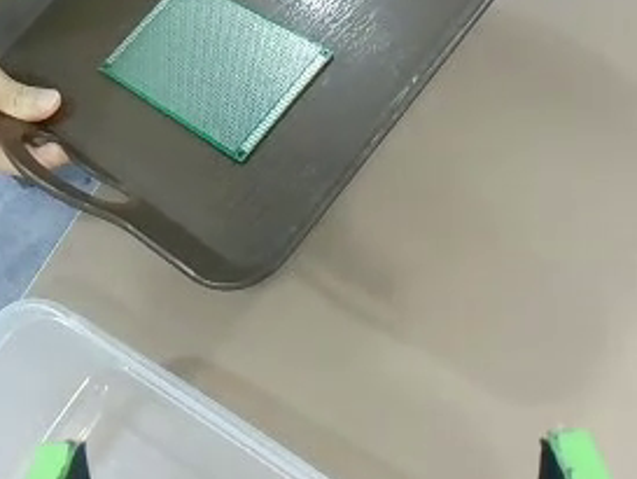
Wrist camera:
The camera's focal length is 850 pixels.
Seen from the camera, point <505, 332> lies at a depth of 21 in.
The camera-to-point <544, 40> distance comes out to 24 in.
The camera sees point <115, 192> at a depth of 18 in.
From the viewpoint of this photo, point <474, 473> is 20 in away.
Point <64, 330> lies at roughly 20 in from the camera.
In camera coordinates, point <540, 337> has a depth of 21 in.
